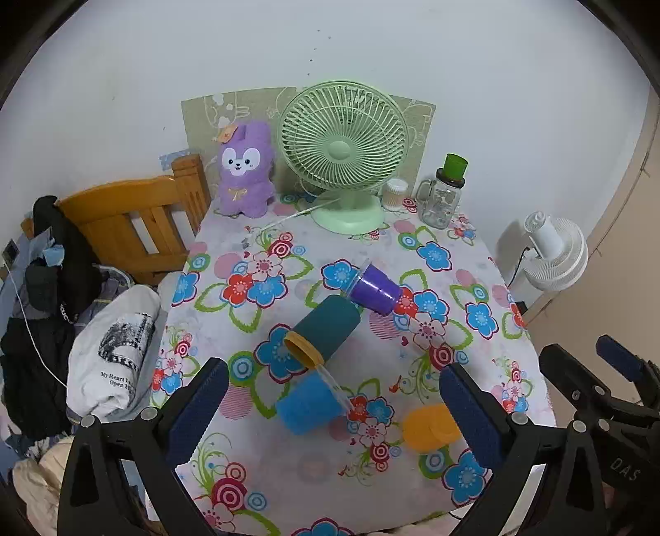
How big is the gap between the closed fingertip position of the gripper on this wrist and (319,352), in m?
0.21

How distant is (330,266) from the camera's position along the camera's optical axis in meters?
0.49

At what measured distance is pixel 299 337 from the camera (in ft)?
1.09

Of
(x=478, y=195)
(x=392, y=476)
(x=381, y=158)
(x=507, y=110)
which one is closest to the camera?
(x=392, y=476)

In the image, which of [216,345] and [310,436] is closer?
[310,436]

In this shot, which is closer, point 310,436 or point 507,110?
point 310,436

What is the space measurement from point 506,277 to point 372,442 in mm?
817

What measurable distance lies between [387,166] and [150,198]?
1.989 ft

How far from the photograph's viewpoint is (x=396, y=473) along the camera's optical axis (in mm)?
270

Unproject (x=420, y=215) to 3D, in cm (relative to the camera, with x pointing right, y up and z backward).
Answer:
(23.4, 19.2, -62.5)

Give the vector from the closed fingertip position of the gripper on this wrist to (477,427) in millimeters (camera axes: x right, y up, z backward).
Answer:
(52, -15, 61)

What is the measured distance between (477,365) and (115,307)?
0.86 metres

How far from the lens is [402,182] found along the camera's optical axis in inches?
22.85

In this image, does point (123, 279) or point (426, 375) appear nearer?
point (426, 375)

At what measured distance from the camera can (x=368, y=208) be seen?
0.58m

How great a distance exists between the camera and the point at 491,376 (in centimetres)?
36.2

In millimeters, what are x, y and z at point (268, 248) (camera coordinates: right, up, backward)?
(-131, 81, -510)

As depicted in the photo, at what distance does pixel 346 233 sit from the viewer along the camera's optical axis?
54.9 cm

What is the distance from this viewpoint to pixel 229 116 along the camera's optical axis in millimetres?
450

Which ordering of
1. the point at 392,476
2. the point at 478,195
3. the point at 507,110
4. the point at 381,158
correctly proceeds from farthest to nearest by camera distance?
1. the point at 478,195
2. the point at 507,110
3. the point at 381,158
4. the point at 392,476

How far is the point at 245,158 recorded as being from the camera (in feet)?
1.56

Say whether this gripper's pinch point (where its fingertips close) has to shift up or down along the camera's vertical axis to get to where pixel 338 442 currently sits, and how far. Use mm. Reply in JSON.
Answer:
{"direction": "down", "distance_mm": 176}

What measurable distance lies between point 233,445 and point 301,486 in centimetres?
10.9

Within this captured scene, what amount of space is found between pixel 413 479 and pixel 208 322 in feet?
1.33

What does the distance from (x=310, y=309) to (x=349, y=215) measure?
0.25 metres

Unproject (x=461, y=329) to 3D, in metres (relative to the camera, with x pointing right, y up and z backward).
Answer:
(0.238, -0.078, -0.418)

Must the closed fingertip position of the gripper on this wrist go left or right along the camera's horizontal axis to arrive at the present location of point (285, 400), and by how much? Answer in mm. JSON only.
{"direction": "left", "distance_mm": 57}
